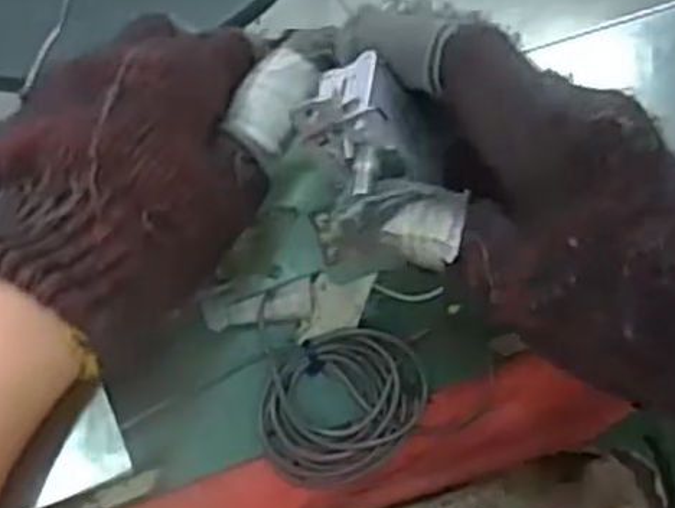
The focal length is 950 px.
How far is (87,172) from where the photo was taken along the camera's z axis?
0.300 meters

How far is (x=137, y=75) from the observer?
0.318 meters

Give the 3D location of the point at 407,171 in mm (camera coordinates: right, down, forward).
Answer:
(22, -26, 302)

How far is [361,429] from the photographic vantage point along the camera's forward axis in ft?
1.467

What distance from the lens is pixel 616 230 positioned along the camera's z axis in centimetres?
26.0

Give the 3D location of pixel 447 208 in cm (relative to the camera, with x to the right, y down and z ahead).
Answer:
(3.4, -1.4, 28.8)

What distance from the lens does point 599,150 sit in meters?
0.264

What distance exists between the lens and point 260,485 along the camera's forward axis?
1.431 ft

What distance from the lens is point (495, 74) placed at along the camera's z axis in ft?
0.918

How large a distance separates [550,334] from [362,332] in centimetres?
18.7

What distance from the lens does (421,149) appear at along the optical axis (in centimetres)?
32.0

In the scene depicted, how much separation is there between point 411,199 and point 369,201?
0.047 feet

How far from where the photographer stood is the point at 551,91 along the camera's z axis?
27.1 cm

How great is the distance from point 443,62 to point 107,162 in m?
0.108

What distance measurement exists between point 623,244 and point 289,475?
23.4cm

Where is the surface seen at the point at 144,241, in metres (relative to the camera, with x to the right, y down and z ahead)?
(-0.060, -0.004, 0.300)

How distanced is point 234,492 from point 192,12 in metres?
0.228
